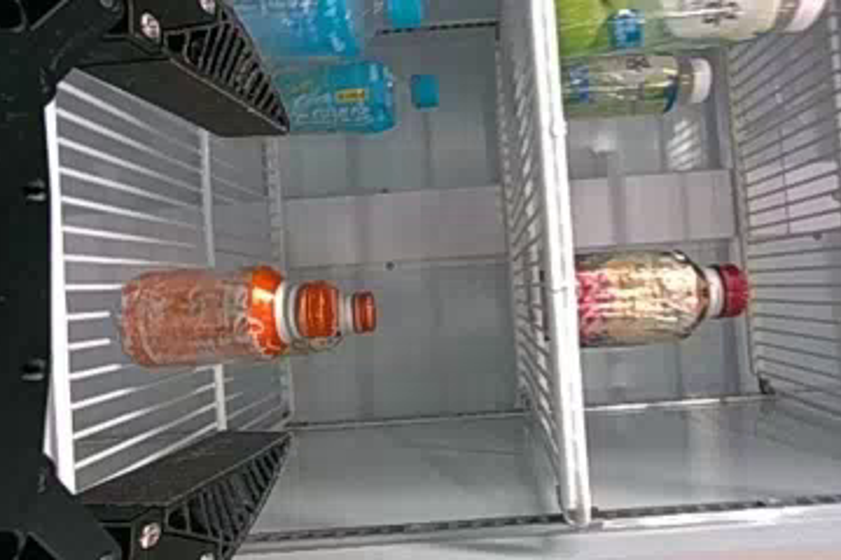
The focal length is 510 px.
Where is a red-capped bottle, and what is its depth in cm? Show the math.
Pixel: (648, 299)
Edges: (660, 249), (665, 338)
Size in the image = sqrt((665 - 660)**2 + (338 - 249)**2) = 89 px
Real size ~ 5.9 cm
Depth = focal length * real size / size in the image = 510 * 5.9 / 89 = 33.8 cm
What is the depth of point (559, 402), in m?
0.28
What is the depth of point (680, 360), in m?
0.63
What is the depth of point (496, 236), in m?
0.62
